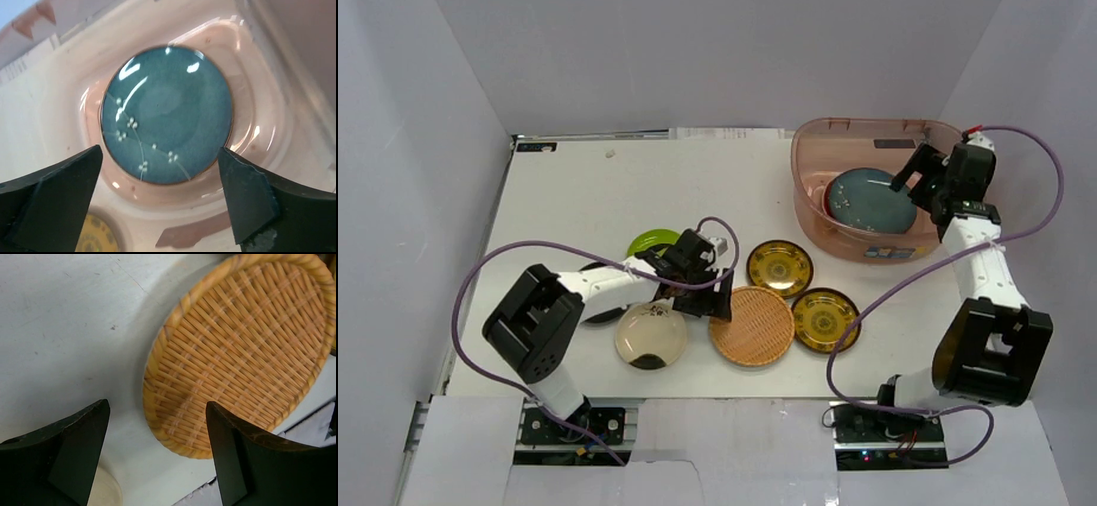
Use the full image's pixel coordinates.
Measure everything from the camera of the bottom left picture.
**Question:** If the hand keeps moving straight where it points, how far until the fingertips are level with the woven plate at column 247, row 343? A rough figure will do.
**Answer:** About 4 centimetres along the axis.

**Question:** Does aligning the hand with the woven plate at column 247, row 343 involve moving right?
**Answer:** Yes

